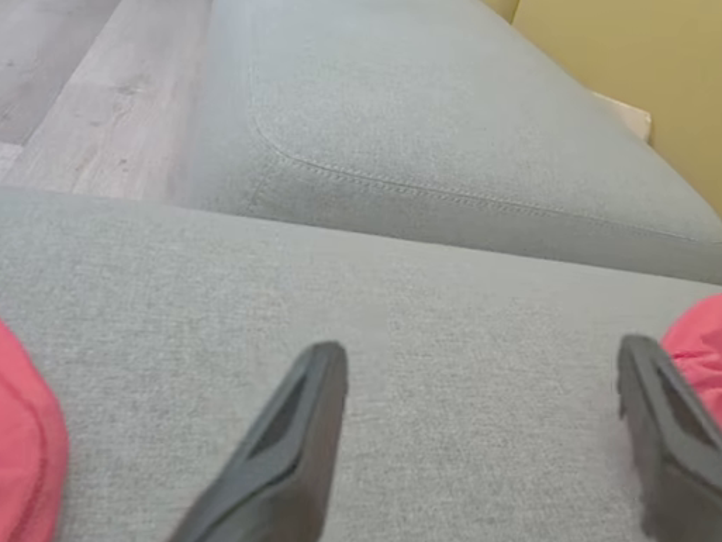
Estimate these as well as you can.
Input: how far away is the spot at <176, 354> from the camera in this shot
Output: 10.8 inches
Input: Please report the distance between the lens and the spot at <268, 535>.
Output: 3.0 inches
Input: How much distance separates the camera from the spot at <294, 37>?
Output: 31.9 inches
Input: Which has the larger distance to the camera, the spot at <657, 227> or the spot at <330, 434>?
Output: the spot at <657, 227>
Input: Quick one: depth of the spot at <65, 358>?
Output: 10.3 inches
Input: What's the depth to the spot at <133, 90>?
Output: 58.6 inches
